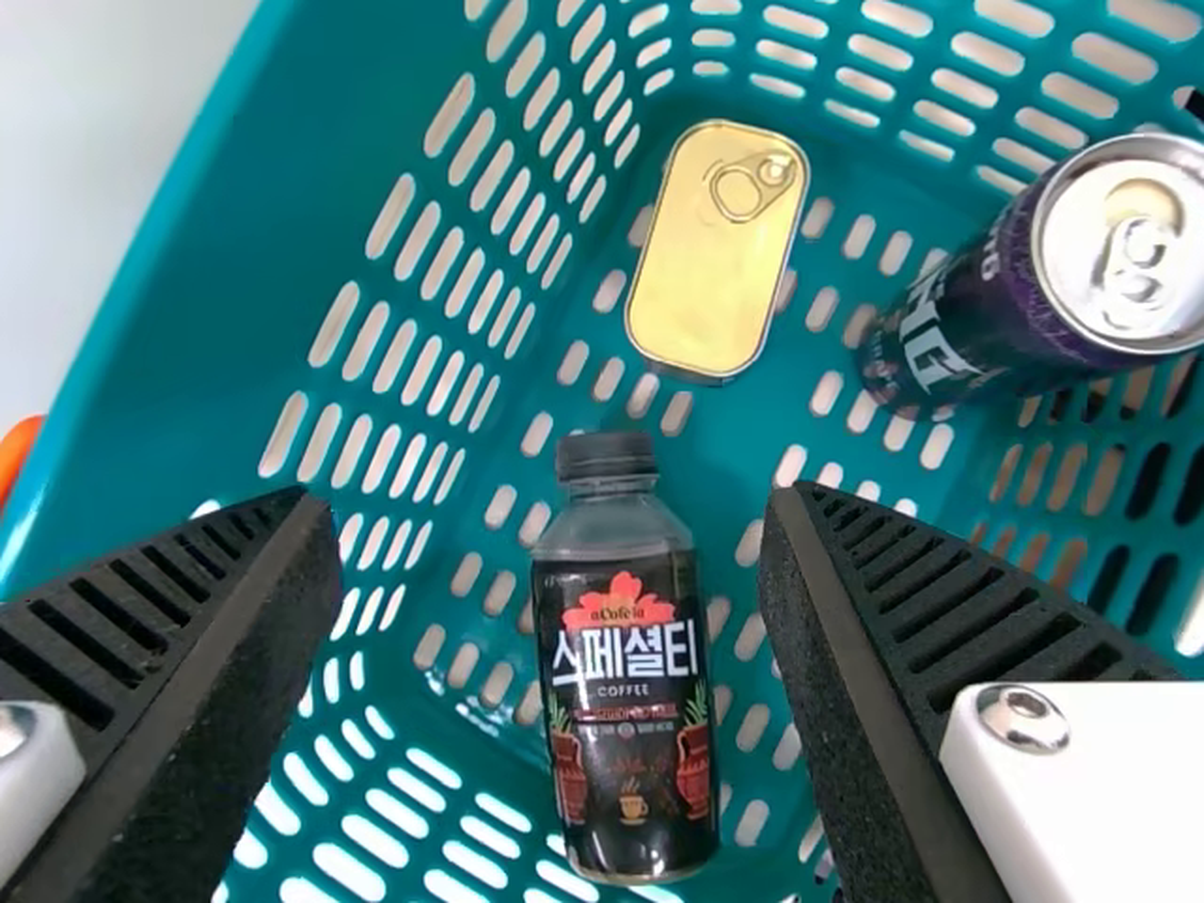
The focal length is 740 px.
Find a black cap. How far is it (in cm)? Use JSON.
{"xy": [587, 456], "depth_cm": 28.0}
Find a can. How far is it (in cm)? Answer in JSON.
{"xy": [1080, 286], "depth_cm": 17.9}
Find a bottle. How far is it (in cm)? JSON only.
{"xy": [621, 621], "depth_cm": 26.0}
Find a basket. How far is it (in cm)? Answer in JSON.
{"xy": [365, 300], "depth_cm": 20.9}
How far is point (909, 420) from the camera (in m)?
0.325
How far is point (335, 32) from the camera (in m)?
0.153
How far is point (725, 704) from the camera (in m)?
0.322
